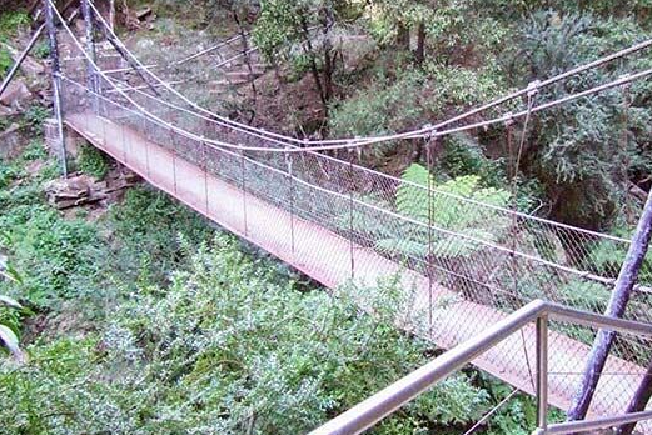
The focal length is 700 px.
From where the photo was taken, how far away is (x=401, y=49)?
21.9 feet

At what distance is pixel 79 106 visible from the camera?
304 inches

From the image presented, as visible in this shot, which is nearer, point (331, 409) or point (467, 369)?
point (331, 409)

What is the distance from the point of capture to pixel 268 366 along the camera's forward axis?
125 inches

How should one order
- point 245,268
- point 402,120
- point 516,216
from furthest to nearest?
point 402,120, point 245,268, point 516,216

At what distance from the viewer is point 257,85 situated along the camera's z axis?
8.30 metres

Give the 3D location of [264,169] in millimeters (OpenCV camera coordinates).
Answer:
(-418, -330, 4813)

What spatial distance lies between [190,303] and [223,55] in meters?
4.73

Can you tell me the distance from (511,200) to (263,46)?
290 centimetres

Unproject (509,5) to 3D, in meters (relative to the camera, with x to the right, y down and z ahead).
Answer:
(1.81, -2.08, 6.81)

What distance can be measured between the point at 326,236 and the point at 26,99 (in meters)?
5.52

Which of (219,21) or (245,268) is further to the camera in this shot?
(219,21)

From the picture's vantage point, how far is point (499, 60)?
658 centimetres

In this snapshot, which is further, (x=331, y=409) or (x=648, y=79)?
(x=648, y=79)

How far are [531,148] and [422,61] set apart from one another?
128 centimetres

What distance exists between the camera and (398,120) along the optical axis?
6133 mm

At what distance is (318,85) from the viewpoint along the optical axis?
24.5 feet

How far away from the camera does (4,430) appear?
2789 millimetres

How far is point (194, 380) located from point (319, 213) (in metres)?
1.46

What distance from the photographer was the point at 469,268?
3712 mm

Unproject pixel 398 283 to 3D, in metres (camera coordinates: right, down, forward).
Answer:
(0.37, 0.33, 3.54)

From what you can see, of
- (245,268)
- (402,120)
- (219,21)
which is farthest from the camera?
(219,21)

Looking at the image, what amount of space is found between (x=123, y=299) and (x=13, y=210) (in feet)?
6.73
